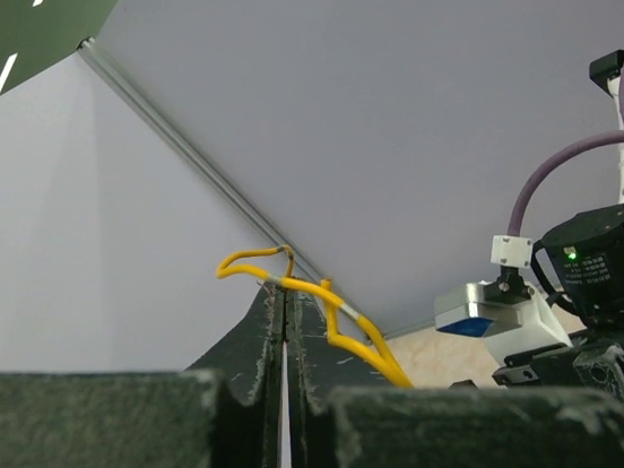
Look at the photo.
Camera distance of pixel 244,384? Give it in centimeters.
Somewhere near 7.5 centimeters.

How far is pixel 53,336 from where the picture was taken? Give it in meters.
Roughly 0.746 meters from the viewpoint.

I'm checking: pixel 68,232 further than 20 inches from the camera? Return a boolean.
true

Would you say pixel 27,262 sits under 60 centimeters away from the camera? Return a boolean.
false

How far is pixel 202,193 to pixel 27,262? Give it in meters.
Straight line: 0.409 meters.

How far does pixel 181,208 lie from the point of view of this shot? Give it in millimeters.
It's about 1023 millimeters away.

